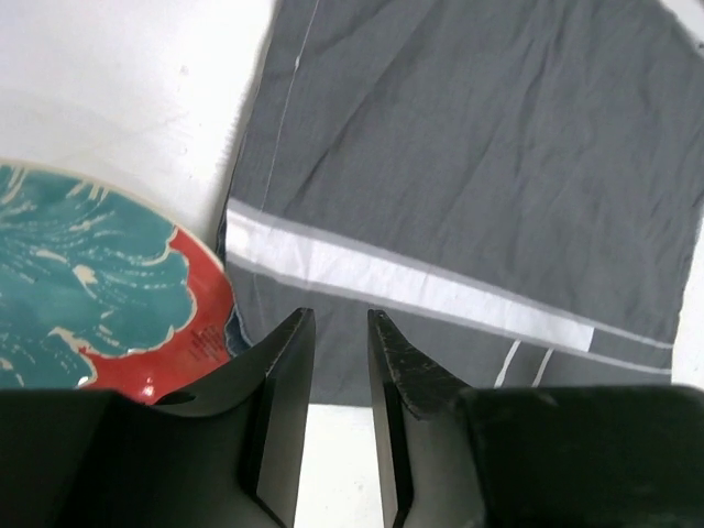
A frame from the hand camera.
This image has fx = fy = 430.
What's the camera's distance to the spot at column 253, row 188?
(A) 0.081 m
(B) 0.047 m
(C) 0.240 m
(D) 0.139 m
C

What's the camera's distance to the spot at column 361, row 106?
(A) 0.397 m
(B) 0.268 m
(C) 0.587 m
B

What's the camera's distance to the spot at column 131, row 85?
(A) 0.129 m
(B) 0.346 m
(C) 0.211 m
C

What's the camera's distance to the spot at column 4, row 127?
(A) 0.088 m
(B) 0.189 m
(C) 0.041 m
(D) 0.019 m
B

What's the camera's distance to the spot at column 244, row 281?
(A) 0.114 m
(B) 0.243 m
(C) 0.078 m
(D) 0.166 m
B

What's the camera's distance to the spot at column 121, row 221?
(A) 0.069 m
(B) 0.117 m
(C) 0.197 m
C

